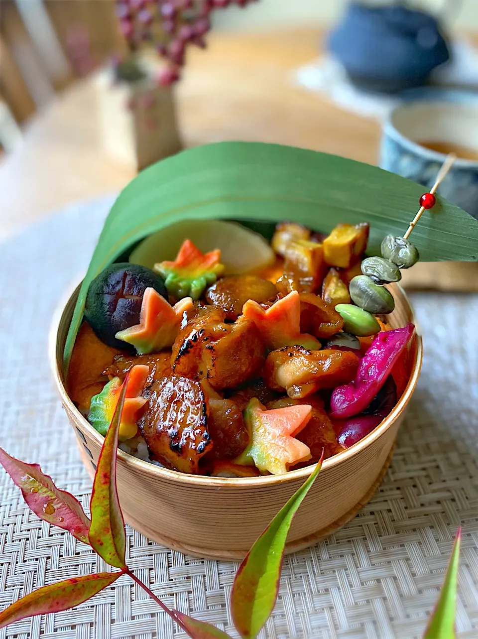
Find the distance between the bamboo skewer near (432, 190) and the round wooden bento box near (242, 499).
1: 20 inches
2: 12 inches
3: 8 inches
4: 5 inches
4
Find the distance between the carrot maple leaf garnish near (111, 403) and point (204, 506). No need to be exact.
2 inches.
Find the distance between the orange carrot slice near (281, 322) and point (351, 252). No need to be exact.
2 inches.
Find the distance between the pink pickled vegetable near (371, 373) and point (179, 449).
1: 6 inches
2: 3 inches
2
How far off is the carrot maple leaf garnish near (111, 403) from whoever took this picture?
1: 18 inches
2: 10 inches
2
What is the distance between the camera and the round wooden bento box?
1: 2 inches
2: 20 inches
3: 5 inches
4: 10 inches
4
What's the depth of the bamboo skewer in this frame?
1: 11 inches
2: 18 inches
3: 7 inches
1
Which of these is closer to the viewer: point (204, 506) or point (7, 495)?
1: point (7, 495)
2: point (204, 506)
2
